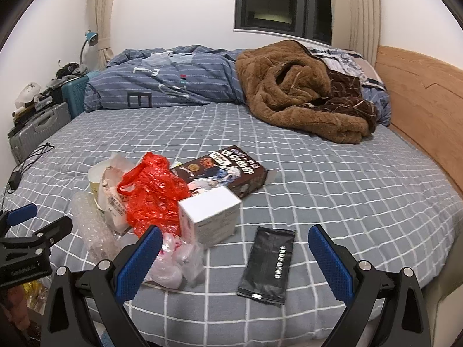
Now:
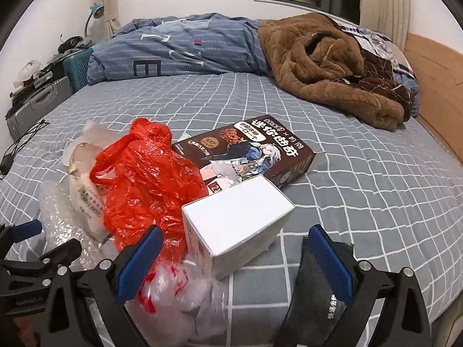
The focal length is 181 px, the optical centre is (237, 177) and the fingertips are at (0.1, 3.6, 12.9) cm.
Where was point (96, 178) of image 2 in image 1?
[120, 190]
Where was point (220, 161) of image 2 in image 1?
[200, 179]
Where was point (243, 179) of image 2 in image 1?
[212, 188]
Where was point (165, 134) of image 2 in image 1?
[165, 162]
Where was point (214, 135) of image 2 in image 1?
[196, 163]
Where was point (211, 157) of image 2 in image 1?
[194, 177]
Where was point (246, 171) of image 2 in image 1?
[216, 184]
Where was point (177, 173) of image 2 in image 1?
[175, 186]
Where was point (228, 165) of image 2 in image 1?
[204, 181]
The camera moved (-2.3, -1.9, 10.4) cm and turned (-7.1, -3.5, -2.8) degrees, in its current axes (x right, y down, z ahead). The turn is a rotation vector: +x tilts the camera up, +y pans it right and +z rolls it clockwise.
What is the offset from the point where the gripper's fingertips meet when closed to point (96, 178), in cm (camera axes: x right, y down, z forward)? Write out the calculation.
In image 1: (120, 190)
Lens distortion: too large to triangulate
Estimated depth ≈ 13.7 cm
Right of the camera ≈ -13.7 cm
Down from the camera ≈ 0.1 cm
Offset = (right, down, depth) - fingertips = (-13.7, 0.1, 13.7) - (0.1, 3.6, 12.9) = (-13.8, -3.5, 0.8) cm
Would closing now pinch that exact spot? no
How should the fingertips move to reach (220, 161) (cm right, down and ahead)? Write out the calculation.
In image 1: (200, 179)
Lens distortion: small
Without the rotation = (200, 179) rotated by (7.1, 3.5, 2.8) degrees = (212, 155)
Shift in x = 212 - 220 = -8 px, too small to triangulate
Estimated depth ≈ 17.1 cm
Right of the camera = (x - centre x) × depth / focal length = (220 - 237) × 17.1 / 181 = -1.6 cm
Down from the camera = (y - centre y) × depth / focal length = (161 - 177) × 17.1 / 181 = -1.5 cm
Offset = (right, down, depth) - fingertips = (-1.6, -1.5, 17.1) - (0.1, 3.6, 12.9) = (-1.7, -5.1, 4.2) cm
Would closing now pinch that exact spot? no
